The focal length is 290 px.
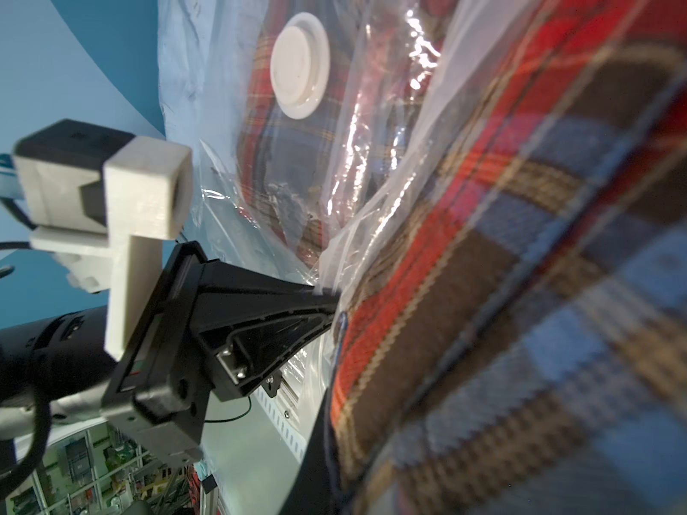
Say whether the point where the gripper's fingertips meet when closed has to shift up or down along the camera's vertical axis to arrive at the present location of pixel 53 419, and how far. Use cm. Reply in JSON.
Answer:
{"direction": "down", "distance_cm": 2.8}

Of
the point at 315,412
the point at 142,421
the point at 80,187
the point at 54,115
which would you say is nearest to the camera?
the point at 80,187

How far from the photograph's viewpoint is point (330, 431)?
0.076 meters

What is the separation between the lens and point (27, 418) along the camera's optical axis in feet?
0.435

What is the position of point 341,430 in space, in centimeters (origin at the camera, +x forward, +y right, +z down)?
(7.5, -0.1, 4.1)

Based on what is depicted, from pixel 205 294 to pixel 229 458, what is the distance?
1.888 feet

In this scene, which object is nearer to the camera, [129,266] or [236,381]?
[129,266]

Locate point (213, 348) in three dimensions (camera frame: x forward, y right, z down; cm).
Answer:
(14.6, -6.5, 4.2)

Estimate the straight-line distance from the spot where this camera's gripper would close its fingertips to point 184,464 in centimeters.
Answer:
10.6

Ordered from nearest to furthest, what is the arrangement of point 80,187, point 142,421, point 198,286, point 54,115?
point 80,187
point 142,421
point 198,286
point 54,115

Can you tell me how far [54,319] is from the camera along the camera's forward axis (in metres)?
0.155

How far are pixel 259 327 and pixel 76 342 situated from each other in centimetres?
8.6

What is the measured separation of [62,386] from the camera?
0.138 metres

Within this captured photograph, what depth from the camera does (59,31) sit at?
40.9 cm

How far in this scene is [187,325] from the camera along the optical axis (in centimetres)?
13.8

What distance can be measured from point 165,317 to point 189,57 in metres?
0.364

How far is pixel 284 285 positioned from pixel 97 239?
0.085 meters

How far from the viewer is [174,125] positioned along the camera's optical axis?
43.0 centimetres

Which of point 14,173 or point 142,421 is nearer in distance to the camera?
point 14,173

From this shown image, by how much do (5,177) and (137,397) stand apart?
3.47 inches

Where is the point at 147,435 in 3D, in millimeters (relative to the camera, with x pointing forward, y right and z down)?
(125, -83, 71)

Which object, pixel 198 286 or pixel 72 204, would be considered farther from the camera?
pixel 198 286

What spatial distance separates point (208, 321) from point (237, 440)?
506 millimetres

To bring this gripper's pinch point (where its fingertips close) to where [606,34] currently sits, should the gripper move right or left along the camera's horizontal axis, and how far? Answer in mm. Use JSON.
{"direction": "right", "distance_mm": 46}

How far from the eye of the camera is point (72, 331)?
14.8cm

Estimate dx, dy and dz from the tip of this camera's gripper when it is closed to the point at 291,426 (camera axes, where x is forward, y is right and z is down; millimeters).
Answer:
(298, -70, 164)

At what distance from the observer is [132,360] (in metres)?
0.128
